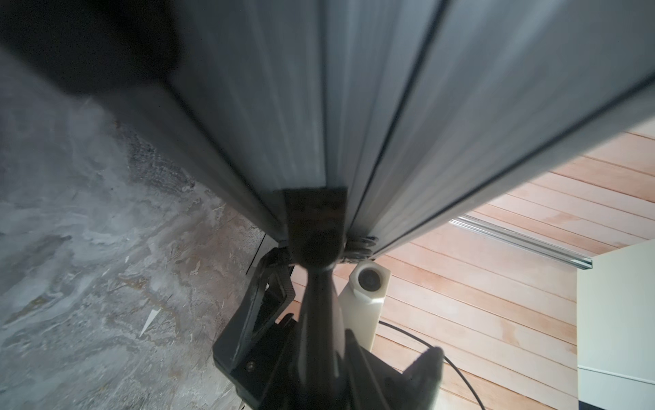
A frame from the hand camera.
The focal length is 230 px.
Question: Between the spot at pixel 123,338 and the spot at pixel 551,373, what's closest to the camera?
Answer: Pretty sure it's the spot at pixel 123,338.

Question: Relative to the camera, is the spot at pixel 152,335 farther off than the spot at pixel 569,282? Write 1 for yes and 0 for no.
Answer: 0

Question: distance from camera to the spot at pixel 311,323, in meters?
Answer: The spot at pixel 311,323 sits about 0.065 meters away.

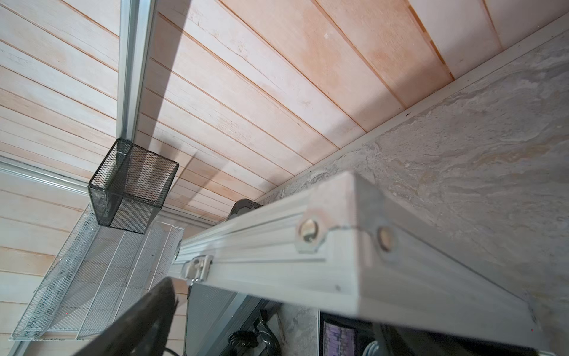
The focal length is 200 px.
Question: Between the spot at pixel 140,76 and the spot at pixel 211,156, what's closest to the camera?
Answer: Pretty sure it's the spot at pixel 140,76.

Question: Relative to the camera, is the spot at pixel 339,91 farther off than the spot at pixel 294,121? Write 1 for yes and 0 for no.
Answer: 0

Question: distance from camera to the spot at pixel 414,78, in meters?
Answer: The spot at pixel 414,78 sits about 0.296 meters away.

